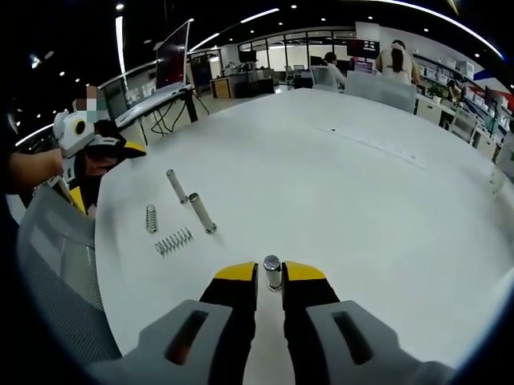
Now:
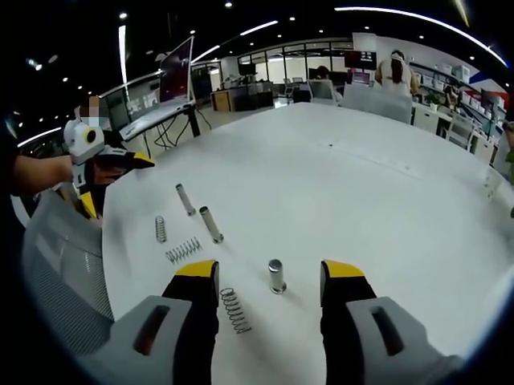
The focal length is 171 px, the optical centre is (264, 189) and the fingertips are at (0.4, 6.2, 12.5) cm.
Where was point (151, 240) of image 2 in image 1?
[141, 230]
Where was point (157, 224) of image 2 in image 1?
[147, 213]
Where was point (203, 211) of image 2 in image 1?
[193, 198]
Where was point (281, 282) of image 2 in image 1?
[279, 280]
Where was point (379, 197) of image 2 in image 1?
[384, 186]
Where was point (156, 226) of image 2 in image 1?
[147, 215]
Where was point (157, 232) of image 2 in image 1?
[147, 221]
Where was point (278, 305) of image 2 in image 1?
[275, 305]
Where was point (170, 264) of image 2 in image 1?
[160, 256]
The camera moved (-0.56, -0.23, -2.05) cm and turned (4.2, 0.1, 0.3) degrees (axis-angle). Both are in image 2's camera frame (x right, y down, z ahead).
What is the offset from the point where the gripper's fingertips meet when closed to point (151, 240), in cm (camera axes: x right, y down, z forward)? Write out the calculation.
In image 1: (141, 230)
Lens distortion: too large to triangulate
Estimated depth ≈ 22.8 cm
Right of the camera ≈ -18.7 cm
Down from the camera ≈ 8.5 cm
Offset = (right, down, depth) − fingertips = (-18.7, 8.5, 22.8) − (0.4, 6.2, 12.5) = (-19.1, 2.3, 10.3) cm
Between the fingers? no
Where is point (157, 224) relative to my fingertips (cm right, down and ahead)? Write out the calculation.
In image 1: (147, 213)
Lens distortion: too large to triangulate
Estimated depth ≈ 24.7 cm
Right of the camera ≈ -18.4 cm
Down from the camera ≈ 6.1 cm
Offset = (right, down, depth) − fingertips = (-18.4, 6.1, 24.7) − (0.4, 6.2, 12.5) = (-18.8, -0.1, 12.2) cm
Between the fingers? no
